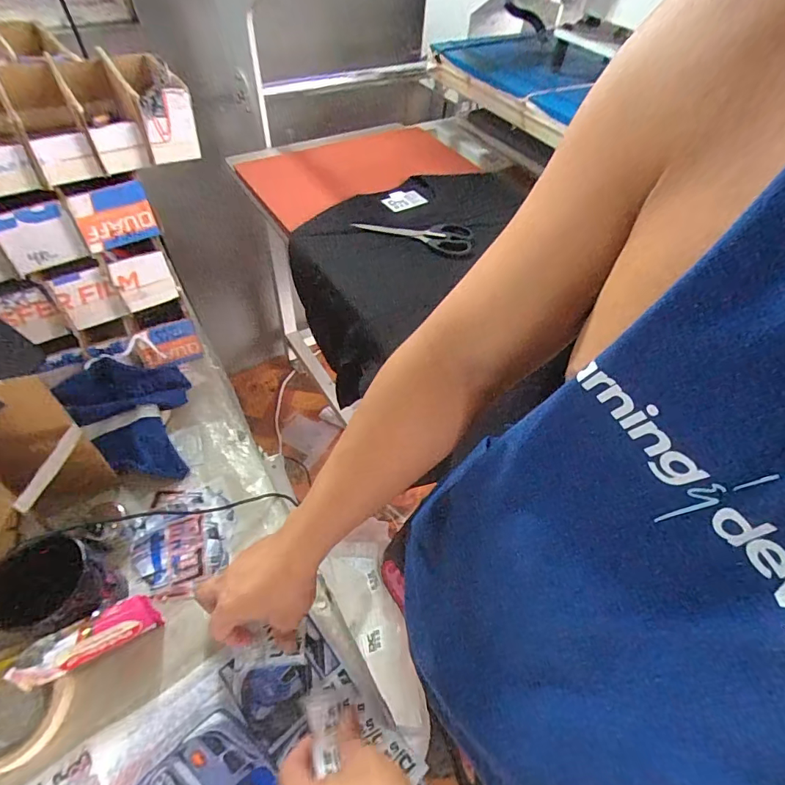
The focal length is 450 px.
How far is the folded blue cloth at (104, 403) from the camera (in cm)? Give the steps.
Opposite edges: (51, 390), (188, 390)
Actual size ≈ 17.2 cm
Apparent size = 188 - 51 = 137 px
Depth = focal length × actual size / apparent size = 450 × 17.2 / 137 = 56.5 cm
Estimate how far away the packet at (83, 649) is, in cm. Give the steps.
Opposite edges: (7, 681), (154, 604)
Actual size ≈ 15.3 cm
Apparent size = √((154 - 7)² + (681 - 604)²) = 166 px
Depth = focal length × actual size / apparent size = 450 × 15.3 / 166 = 41.5 cm
